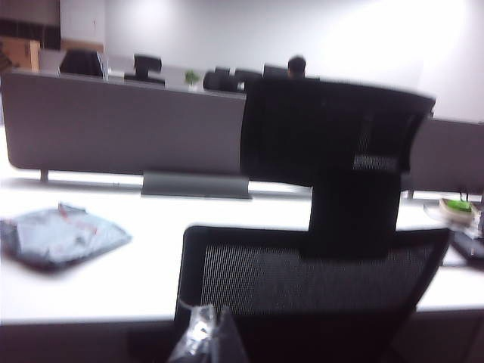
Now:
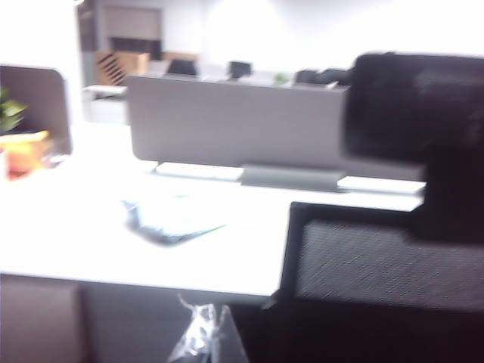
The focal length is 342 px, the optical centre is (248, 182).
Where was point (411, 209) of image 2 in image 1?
[307, 229]
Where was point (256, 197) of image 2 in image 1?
[162, 206]
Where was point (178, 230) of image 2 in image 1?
[68, 252]
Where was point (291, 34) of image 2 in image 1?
[201, 32]
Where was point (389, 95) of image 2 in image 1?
[282, 118]
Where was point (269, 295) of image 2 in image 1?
[172, 319]
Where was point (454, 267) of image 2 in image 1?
[344, 277]
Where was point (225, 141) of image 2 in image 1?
[127, 146]
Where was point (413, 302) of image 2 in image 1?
[310, 313]
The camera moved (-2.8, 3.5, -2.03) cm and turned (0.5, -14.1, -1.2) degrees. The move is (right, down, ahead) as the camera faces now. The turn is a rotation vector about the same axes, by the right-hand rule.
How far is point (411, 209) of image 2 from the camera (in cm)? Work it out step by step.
In image 1: (307, 229)
Lens distortion: small
Without the rotation = (307, 229) rotated by (-0.5, 14.1, 1.2) degrees = (398, 238)
Disparity in y = 238 - 209 = 29 px
Pixels from centre = 238 - 182 = 56 px
Depth = (focal length * move down - pixels from centre * move ahead) / disparity = (342 * 3.5 - 56 * (-2.03)) / 29 = (1197 - (-113.68)) / 29 = 1310.68 / 29 = 45.2 cm
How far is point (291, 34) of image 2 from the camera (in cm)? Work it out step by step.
In image 1: (201, 32)
Lens distortion: small
Without the rotation = (201, 32) rotated by (-0.5, 14.1, 1.2) degrees = (289, 36)
Disparity in x = 289 - 291 = -2 px, too small to triangulate
Depth by eye: about 550.4 cm
